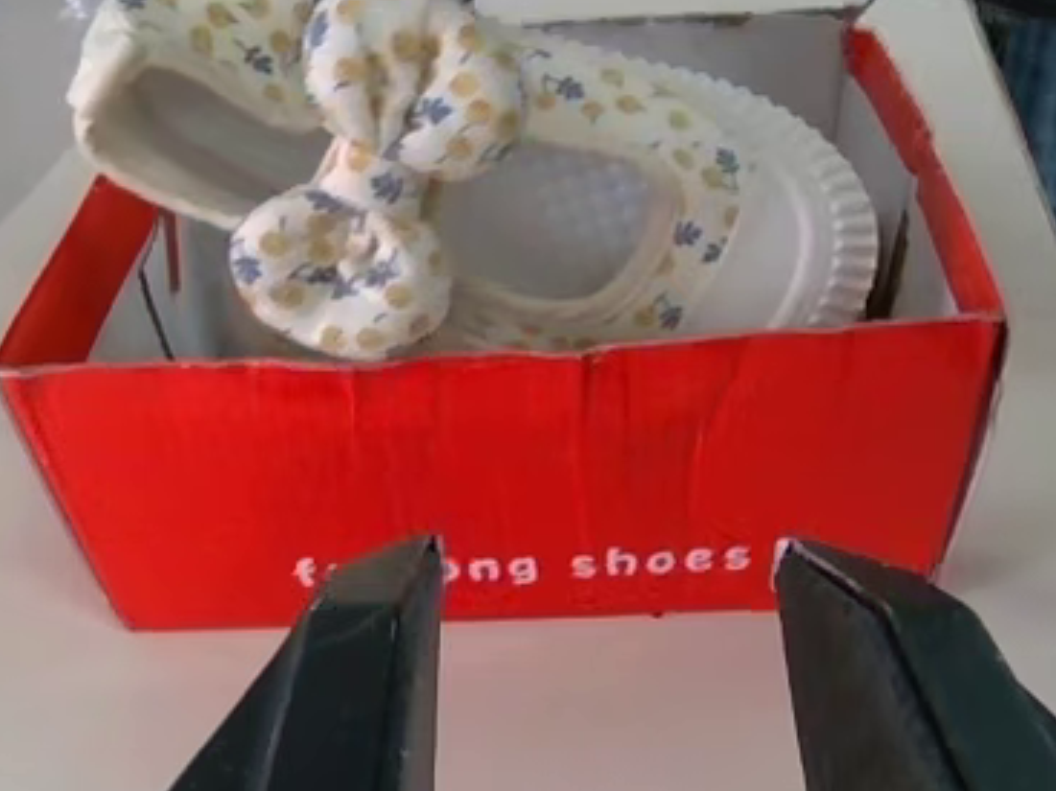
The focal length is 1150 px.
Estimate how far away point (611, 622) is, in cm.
25.8
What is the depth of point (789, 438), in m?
0.214
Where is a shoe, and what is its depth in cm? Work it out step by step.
Pixel: (427, 174)
Opposite edges: (412, 351), (523, 31)
Size in pixels = sqrt((523 - 412)^2 + (351 - 31)^2) = 339 px
Actual size: about 6.2 cm
Depth = focal length * actual size / size in pixels = 1150 * 6.2 / 339 = 21.0 cm
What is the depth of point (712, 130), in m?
0.218
